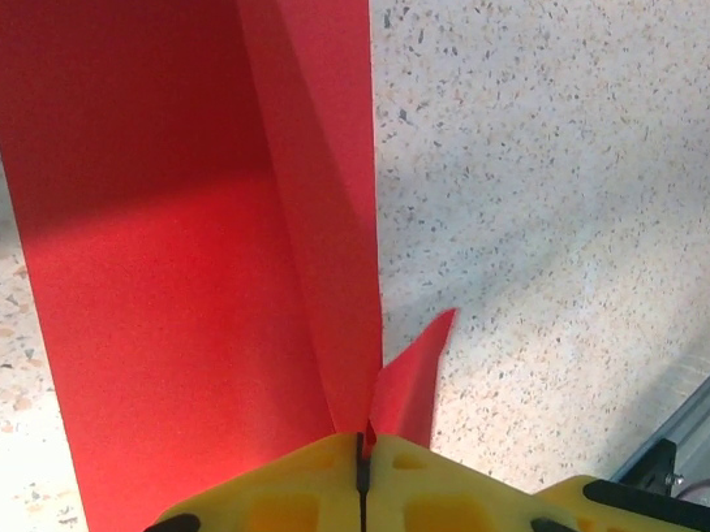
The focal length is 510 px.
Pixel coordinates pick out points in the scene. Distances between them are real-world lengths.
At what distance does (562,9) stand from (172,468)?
24.3 centimetres

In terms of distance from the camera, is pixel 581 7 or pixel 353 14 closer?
pixel 353 14

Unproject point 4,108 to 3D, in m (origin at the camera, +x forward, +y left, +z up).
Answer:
(0.115, 0.079, 0.036)

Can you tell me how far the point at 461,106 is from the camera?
0.660ft

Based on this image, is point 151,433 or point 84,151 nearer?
point 84,151

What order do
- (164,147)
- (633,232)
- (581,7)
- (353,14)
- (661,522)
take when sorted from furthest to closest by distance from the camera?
(633,232), (581,7), (353,14), (164,147), (661,522)

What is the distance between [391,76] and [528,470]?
24.0 cm

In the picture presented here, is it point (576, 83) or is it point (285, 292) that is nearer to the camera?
point (285, 292)

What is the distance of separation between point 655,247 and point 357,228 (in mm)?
255

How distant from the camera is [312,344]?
7.08 inches

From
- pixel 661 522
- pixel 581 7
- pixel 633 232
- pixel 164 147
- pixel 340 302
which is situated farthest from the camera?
pixel 633 232

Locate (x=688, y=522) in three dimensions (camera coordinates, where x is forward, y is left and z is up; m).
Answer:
(0.114, -0.077, -0.059)

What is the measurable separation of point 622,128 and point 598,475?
246 millimetres

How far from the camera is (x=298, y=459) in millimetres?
77

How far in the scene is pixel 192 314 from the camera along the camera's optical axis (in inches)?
5.92

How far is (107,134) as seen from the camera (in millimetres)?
127

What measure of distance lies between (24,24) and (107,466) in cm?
11.7

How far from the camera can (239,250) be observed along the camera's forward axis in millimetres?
155

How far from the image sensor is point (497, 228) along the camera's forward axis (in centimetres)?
23.1

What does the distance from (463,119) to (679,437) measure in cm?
40.7

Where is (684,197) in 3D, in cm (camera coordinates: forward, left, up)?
(35.0, -23.0, 4.8)

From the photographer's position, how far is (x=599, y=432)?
1.138ft

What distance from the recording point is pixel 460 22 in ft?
0.630
